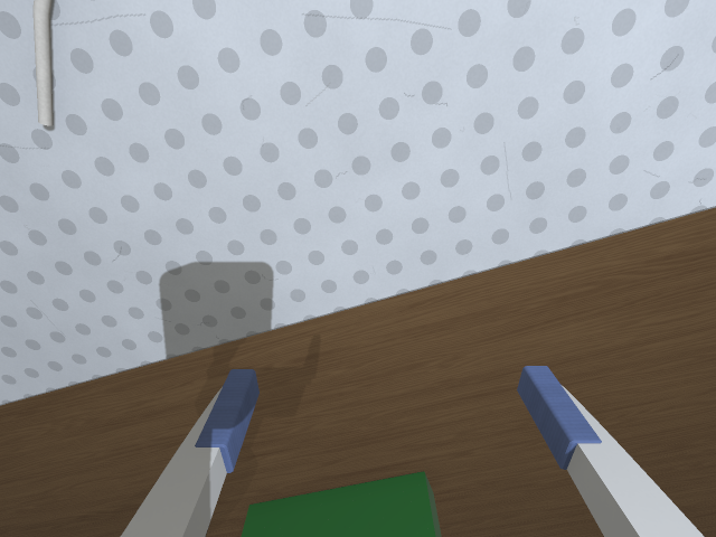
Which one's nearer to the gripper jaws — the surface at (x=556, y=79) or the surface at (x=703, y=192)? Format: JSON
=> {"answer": "surface at (x=556, y=79)"}
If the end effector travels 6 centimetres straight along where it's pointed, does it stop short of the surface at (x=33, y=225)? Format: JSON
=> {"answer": false}
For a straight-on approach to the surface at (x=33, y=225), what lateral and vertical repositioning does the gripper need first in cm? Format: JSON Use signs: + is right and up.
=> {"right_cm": -13.5, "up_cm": 4.6}
